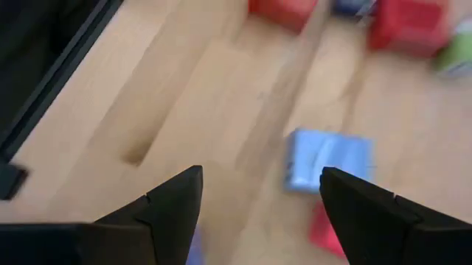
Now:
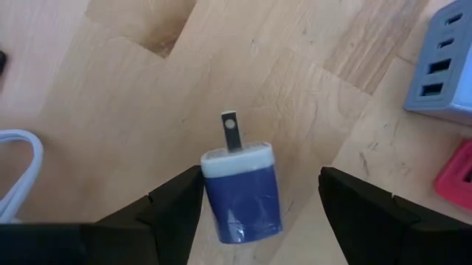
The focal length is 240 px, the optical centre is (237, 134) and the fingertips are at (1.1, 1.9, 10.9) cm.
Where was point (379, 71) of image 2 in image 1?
[266, 166]
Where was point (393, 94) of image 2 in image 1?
[275, 179]
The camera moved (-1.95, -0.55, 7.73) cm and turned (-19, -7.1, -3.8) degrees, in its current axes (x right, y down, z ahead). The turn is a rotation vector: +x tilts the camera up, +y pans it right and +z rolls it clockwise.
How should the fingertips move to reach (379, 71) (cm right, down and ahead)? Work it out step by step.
In image 1: (266, 166)
Lens distortion: small
With the camera's turn undone = (266, 166) rotated by (19, 7.1, 3.8) degrees = (298, 88)
Shift in x = 298 - 379 = -81 px
Pixels from centre = 298 - 237 = 61 px
Depth = (focal length × move right - pixels from centre × move ahead) / shift = (240 × (-1.95) - 61 × 7.73) / (-81) = (-468 - 471.53) / (-81) = -939.53 / (-81) = 11.6 cm
Right of the camera = (x - centre x) × depth / focal length = (379 - 237) × 11.6 / 240 = 6.9 cm
Down from the camera = (y - centre y) × depth / focal length = (71 - 134) × 11.6 / 240 = -3.0 cm
From the fingertips = (right, down, depth) - fingertips = (6.9, -3.0, 11.6) - (1.1, 1.9, 10.9) = (5.8, -4.9, 0.7) cm
Would the fingertips close on that exact spot? no
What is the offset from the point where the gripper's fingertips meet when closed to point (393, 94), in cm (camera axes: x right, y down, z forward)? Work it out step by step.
In image 1: (275, 179)
Lens distortion: small
With the camera's turn undone = (275, 179) rotated by (19, 7.1, 3.8) degrees = (306, 102)
Shift in x = 306 - 393 = -87 px
Pixels from centre = 306 - 237 = 69 px
Depth = (focal length × move right - pixels from centre × move ahead) / shift = (240 × (-1.95) - 69 × 7.73) / (-87) = (-468 - 533.37) / (-87) = -1001.37 / (-87) = 11.5 cm
Right of the camera ≈ 7.6 cm
Down from the camera ≈ -2.0 cm
From the fingertips = (right, down, depth) - fingertips = (7.6, -2.0, 11.5) - (1.1, 1.9, 10.9) = (6.5, -3.9, 0.6) cm
Would the fingertips close on that exact spot? no
